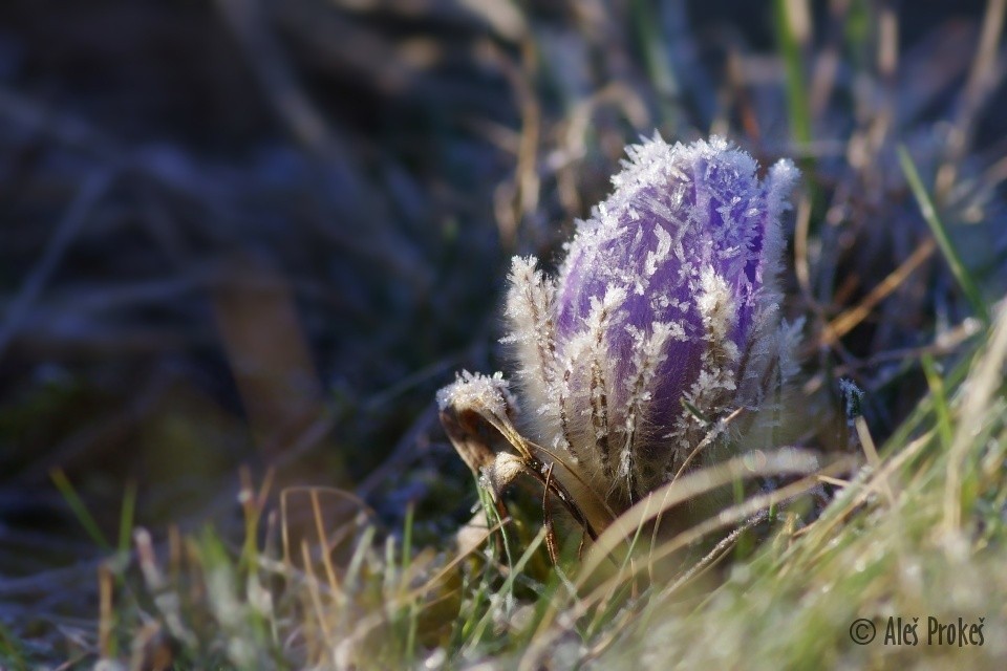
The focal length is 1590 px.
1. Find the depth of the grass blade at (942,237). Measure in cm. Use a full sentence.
As far as I can tell, the grass blade at (942,237) is 18.3 centimeters from the camera.
